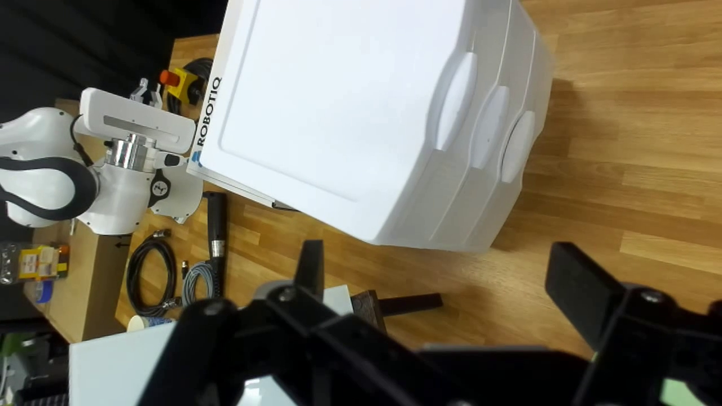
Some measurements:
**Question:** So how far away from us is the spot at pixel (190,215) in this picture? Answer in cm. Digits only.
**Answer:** 112.5

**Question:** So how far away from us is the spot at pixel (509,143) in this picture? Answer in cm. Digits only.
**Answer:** 44.3

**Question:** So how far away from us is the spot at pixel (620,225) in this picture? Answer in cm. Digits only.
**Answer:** 49.9

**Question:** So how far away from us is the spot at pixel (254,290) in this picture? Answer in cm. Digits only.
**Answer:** 92.1

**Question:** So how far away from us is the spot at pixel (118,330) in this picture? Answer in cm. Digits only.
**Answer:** 144.0

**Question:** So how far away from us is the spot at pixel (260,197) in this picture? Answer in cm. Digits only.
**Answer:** 80.1

